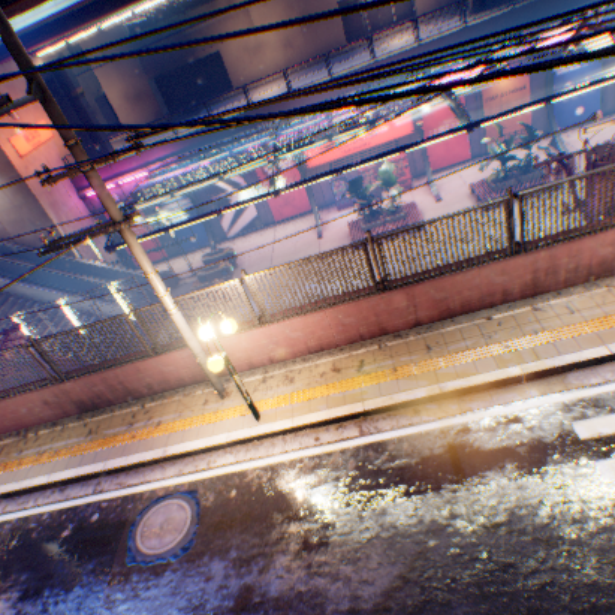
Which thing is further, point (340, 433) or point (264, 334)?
point (264, 334)

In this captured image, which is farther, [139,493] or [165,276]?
[165,276]

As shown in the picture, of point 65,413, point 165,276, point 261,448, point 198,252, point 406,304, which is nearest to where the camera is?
point 261,448

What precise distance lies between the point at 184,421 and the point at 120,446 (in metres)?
1.50

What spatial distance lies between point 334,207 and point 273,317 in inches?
935

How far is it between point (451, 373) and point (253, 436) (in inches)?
152

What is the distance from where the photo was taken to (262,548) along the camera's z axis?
708cm

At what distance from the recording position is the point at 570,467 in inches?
263

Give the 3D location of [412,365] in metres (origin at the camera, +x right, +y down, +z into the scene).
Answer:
(1.99, 1.17, 9.11)

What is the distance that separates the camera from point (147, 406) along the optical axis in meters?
10.8

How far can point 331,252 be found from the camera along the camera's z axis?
898 cm

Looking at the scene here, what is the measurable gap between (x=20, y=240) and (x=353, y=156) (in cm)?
2113

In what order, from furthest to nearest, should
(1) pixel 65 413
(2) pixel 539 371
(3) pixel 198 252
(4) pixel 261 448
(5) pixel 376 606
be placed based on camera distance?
(3) pixel 198 252 > (1) pixel 65 413 > (4) pixel 261 448 > (2) pixel 539 371 > (5) pixel 376 606

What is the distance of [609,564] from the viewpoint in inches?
216

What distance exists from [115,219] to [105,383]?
14.9ft

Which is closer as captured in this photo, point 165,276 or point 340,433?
point 340,433

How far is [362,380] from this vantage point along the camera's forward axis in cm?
920

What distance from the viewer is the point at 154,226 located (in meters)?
33.6

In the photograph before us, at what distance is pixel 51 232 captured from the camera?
8.28 meters

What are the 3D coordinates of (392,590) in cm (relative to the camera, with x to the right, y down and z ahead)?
(113, 377, 599)

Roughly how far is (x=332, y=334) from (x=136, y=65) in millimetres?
46791

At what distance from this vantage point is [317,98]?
29485 millimetres

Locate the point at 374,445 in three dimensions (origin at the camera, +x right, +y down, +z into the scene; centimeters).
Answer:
(115, 242, 808)
